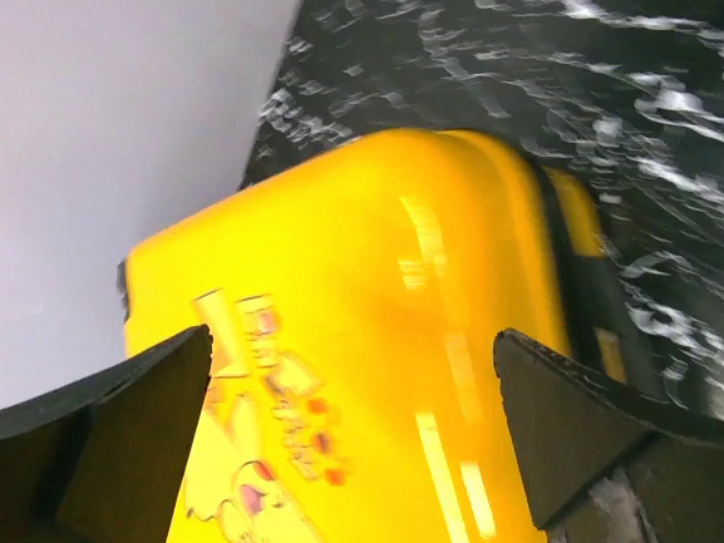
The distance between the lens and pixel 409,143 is 0.246 meters.
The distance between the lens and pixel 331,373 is 0.278 meters.
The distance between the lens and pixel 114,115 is 0.534 meters.
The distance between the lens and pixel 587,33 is 0.388 meters.
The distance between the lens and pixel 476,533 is 0.225 meters.
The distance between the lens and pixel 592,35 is 0.386 meters.
